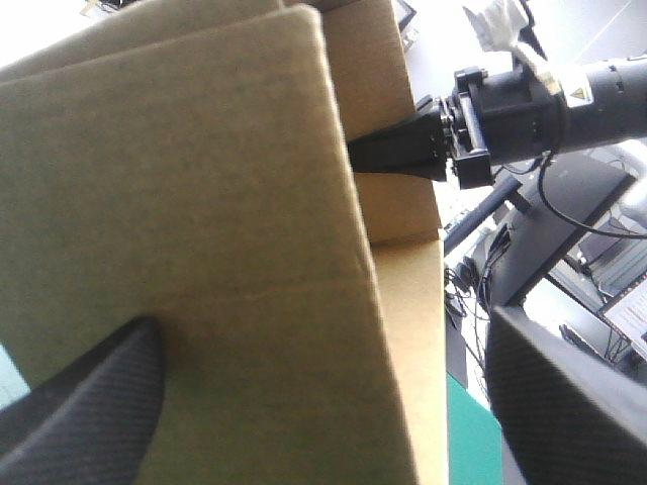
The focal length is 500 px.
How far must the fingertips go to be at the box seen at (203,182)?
~4.9 cm.
